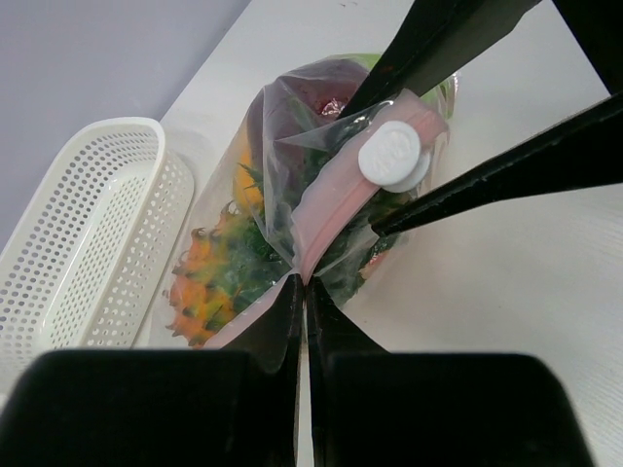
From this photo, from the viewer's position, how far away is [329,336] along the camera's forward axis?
8.7cm

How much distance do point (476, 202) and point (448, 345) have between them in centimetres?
24.2

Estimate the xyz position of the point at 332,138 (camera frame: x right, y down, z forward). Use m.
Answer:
(0.006, -0.030, 0.116)

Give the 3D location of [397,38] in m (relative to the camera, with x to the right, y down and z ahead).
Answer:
(0.020, -0.047, 0.088)

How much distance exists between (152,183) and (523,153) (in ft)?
1.35

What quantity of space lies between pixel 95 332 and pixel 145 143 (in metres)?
0.26

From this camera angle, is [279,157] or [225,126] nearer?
[279,157]

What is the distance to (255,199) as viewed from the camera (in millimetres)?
159

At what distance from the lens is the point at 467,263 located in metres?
0.32

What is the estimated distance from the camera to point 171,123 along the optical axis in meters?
0.61

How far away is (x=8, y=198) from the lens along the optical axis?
53.0cm

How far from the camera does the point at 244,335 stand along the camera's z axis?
0.09 metres

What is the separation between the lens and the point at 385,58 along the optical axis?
9.2cm

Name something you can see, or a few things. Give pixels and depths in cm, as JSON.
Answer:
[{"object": "bag", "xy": [282, 146], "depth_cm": 13.5}, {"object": "pink zip strip", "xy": [336, 199], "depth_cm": 10.3}, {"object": "food", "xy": [209, 282], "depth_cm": 18.6}, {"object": "white slider", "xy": [389, 156], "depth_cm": 8.7}]

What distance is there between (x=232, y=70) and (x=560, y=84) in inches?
17.55

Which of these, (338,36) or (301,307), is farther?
(338,36)

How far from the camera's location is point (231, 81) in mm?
579

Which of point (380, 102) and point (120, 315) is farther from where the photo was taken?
point (120, 315)
